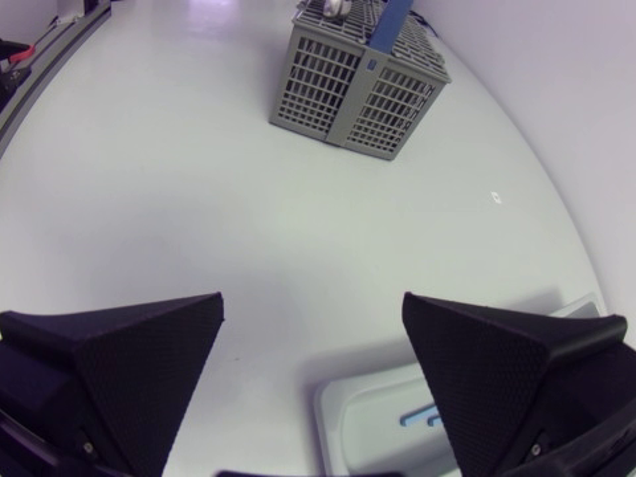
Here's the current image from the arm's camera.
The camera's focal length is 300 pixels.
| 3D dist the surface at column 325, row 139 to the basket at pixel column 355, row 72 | 8 cm |
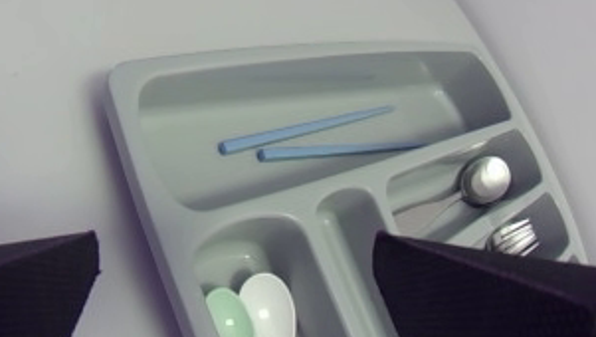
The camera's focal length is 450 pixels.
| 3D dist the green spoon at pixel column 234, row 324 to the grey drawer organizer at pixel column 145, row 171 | 8 cm |
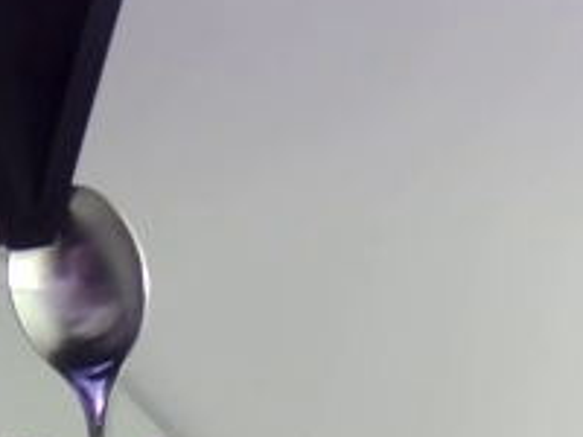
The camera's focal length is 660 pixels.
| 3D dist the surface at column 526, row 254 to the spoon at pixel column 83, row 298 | 60 cm |
